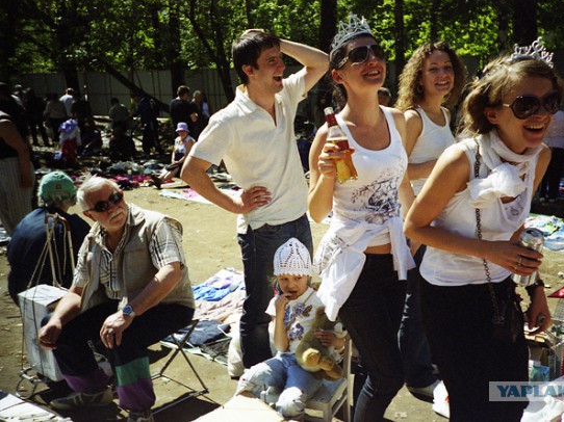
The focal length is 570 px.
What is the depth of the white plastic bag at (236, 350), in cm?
394.7
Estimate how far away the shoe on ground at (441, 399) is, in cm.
342.2
